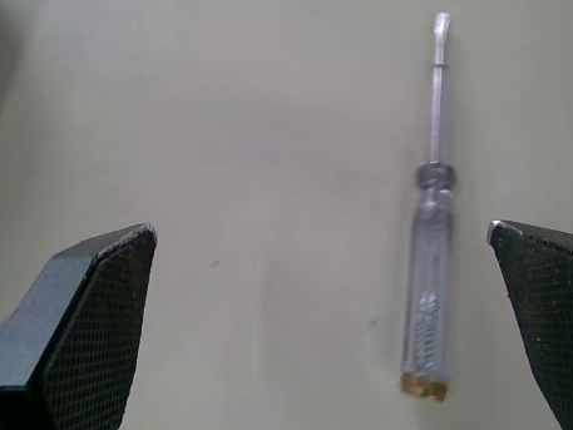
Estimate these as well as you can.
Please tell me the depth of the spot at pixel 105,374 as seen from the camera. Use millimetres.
Roughly 73 mm
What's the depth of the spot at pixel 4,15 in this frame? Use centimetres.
Roughly 16.4 cm
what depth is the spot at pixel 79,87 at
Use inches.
Roughly 6.2 in
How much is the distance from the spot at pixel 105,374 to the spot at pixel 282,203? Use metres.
Roughly 0.088 m
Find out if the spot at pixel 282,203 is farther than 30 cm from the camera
No
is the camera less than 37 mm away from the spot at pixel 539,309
No
